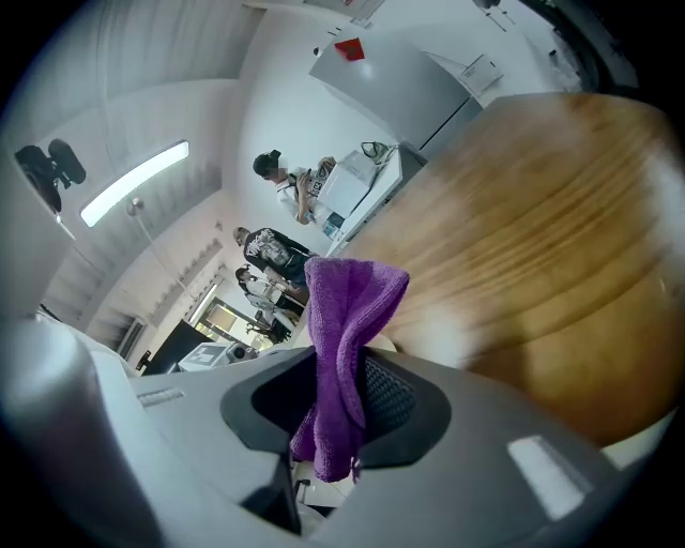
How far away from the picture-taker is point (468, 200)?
19.6 cm

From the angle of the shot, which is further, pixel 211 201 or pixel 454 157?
pixel 211 201

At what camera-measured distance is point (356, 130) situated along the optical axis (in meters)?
1.358

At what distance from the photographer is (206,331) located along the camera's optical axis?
3.923 metres

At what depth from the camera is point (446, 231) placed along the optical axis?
210 millimetres

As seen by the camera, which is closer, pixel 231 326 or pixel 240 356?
pixel 240 356

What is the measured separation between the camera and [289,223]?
262.0cm

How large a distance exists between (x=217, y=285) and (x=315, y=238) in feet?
13.626

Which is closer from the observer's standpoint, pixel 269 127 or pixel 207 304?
pixel 269 127

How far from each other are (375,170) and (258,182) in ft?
6.597

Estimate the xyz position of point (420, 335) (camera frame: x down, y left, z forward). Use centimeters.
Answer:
(7.1, -8.7, 16.1)

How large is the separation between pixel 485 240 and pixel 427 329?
118 mm

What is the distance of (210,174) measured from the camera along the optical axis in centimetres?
216.3

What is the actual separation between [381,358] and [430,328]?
4.06 inches

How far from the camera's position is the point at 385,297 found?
0.329ft

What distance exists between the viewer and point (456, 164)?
0.270 metres

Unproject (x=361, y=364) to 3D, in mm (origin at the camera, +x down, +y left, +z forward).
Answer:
(58, -13, 92)
